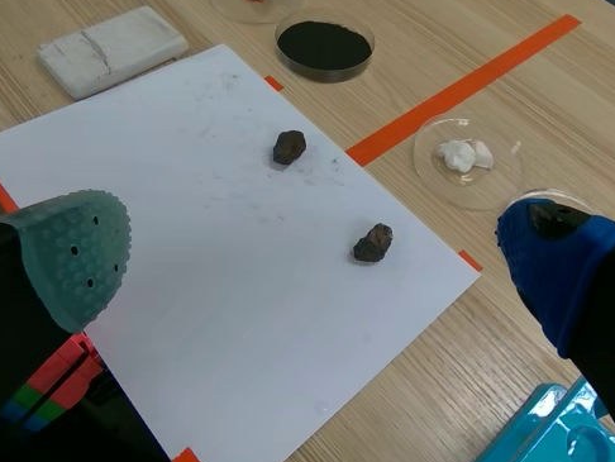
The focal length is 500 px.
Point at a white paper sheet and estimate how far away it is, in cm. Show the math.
Location: (204, 246)
Edges: (92, 339), (318, 127)
Size in the image = sqrt((318 - 92)**2 + (339 - 127)**2) = 310 px
Real size ~ 21.1 cm
Distance from the camera = focal length * real size / size in the image = 500 * 21.1 / 310 = 34.0 cm
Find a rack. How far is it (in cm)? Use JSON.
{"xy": [544, 460], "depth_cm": 20.2}
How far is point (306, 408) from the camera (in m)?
0.27
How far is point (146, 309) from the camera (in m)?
0.29
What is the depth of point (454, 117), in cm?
41.4
